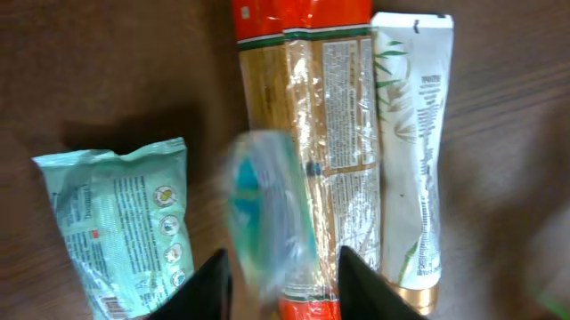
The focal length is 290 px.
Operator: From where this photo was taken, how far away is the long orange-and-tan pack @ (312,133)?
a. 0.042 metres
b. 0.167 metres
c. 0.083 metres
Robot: b.
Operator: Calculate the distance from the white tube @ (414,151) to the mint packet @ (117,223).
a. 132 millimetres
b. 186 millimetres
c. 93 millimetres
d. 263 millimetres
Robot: b.
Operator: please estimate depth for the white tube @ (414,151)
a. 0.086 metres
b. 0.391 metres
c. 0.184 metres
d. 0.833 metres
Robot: c.
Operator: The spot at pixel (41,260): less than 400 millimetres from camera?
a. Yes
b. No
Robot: a.
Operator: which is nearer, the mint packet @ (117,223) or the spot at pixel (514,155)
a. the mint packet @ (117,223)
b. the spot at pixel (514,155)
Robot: a.
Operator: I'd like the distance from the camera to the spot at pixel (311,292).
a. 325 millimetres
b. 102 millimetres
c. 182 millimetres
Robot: c.
